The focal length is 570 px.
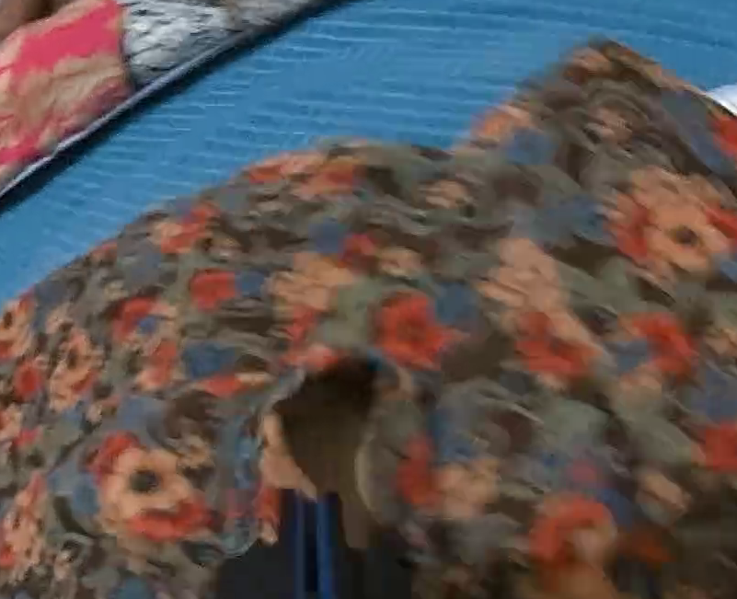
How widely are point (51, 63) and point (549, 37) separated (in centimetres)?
39.8

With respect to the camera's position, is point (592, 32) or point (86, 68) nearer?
point (592, 32)

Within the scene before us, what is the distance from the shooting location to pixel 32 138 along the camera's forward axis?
42.8cm

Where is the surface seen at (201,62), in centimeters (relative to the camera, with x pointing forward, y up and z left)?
(42.7, 20.1, 12.9)

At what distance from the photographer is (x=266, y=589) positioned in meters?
0.085

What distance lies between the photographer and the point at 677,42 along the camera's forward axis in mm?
265

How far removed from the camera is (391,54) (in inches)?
13.57

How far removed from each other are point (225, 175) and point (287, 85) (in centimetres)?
8.4

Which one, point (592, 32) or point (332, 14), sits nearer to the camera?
point (592, 32)

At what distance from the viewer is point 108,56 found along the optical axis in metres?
0.412

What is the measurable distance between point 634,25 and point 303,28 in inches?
9.54

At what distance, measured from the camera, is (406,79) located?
0.323 meters

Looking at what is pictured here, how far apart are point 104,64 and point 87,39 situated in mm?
34

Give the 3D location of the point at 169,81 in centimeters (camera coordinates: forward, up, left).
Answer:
(42.9, 18.7, 15.7)

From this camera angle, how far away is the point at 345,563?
0.304 ft

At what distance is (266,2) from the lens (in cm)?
41.0

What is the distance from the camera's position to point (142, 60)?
0.414m

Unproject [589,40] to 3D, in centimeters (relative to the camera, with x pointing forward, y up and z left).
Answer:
(28.9, 15.4, -13.0)

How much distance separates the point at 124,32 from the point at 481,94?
0.306m

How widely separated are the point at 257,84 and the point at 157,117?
9.2 cm
